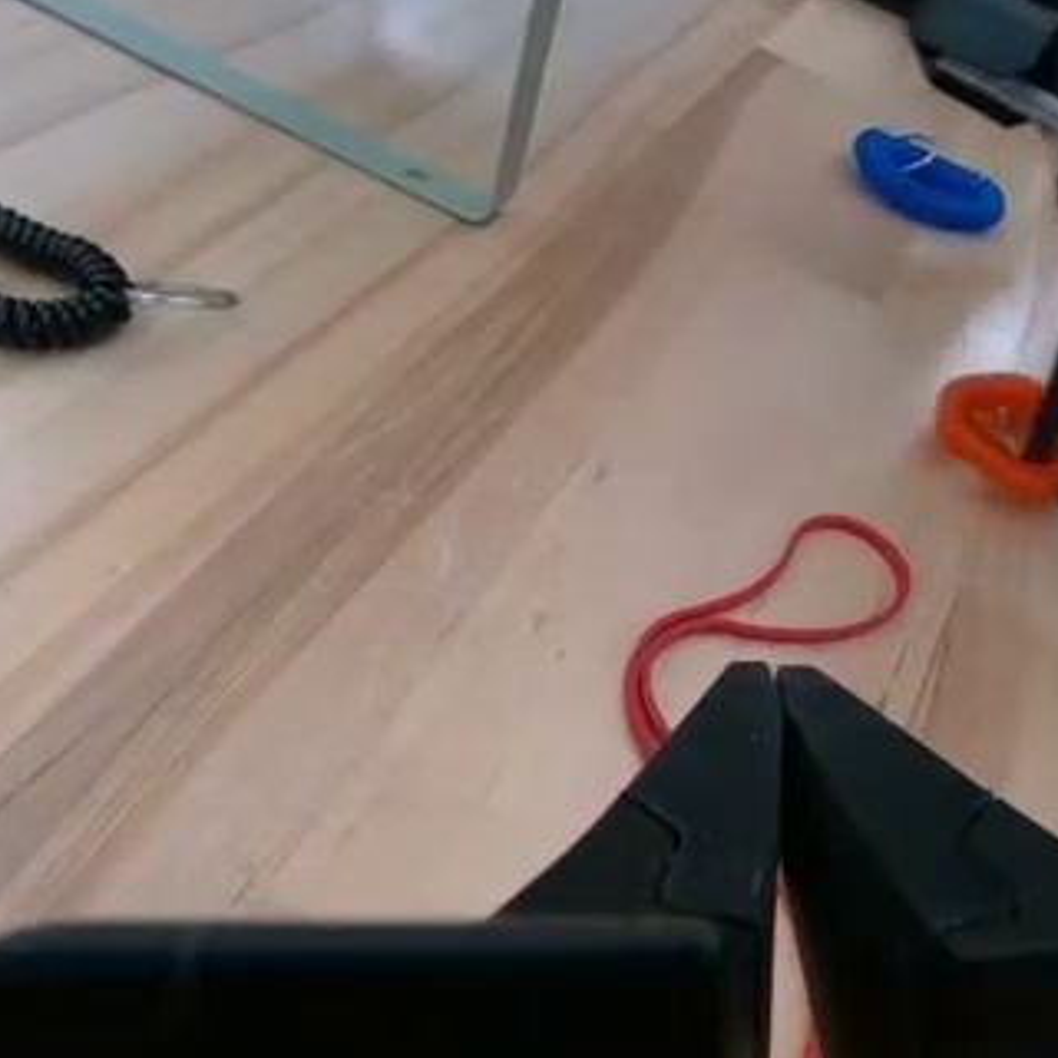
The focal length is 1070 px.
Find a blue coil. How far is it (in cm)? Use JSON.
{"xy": [927, 176], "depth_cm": 39.1}
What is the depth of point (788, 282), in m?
0.327
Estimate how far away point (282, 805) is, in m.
0.172
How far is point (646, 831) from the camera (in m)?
0.070
